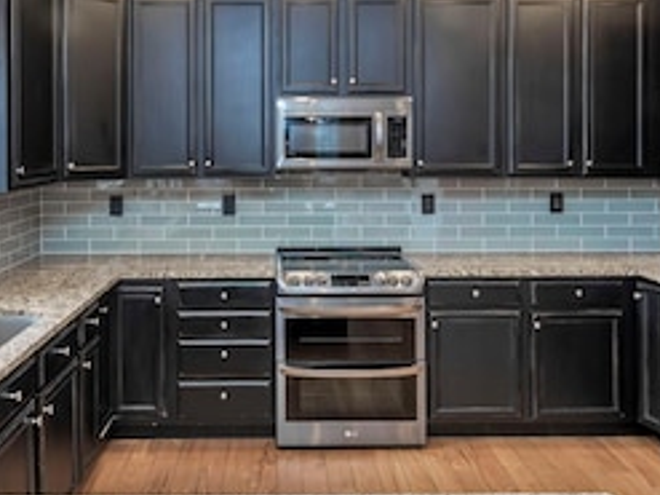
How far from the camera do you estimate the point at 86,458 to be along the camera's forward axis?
10.2 ft

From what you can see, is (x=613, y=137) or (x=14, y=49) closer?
(x=14, y=49)

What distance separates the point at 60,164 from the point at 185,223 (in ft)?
2.88

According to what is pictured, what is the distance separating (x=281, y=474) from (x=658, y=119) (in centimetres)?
272

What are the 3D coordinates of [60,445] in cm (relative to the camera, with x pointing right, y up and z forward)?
(-104, -73, 269)

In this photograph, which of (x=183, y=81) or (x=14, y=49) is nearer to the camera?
(x=14, y=49)

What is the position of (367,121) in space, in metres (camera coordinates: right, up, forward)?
(0.20, 0.71, 3.70)

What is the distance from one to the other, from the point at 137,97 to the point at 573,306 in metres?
2.55

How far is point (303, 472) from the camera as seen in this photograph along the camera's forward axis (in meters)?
3.36

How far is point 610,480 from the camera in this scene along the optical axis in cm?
337

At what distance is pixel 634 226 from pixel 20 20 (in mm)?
3555

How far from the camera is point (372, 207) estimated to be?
408 centimetres

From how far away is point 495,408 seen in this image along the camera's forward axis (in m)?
3.71

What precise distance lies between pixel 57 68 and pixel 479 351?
261 centimetres

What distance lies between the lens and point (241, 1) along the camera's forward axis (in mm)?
3604

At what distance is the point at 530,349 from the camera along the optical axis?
12.1ft

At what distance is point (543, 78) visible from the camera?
3764 mm

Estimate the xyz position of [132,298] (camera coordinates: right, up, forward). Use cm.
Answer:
(-102, -23, 352)

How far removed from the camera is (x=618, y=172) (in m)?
3.87

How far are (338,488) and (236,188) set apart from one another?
171 centimetres

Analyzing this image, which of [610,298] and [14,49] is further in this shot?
[610,298]
